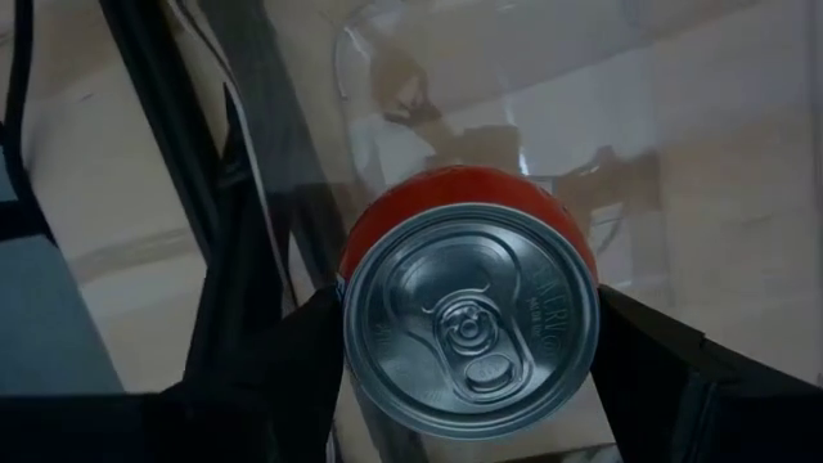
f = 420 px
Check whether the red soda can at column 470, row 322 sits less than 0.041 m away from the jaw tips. Yes
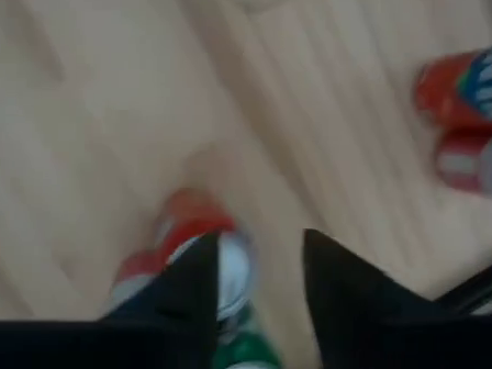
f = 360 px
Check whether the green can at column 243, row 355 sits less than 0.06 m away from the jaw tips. No
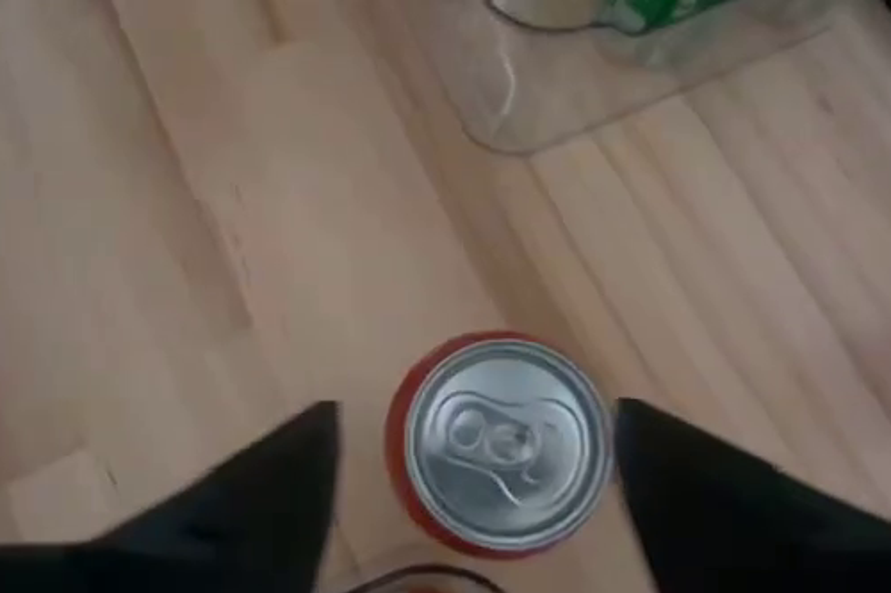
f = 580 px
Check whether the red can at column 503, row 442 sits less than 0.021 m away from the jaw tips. No
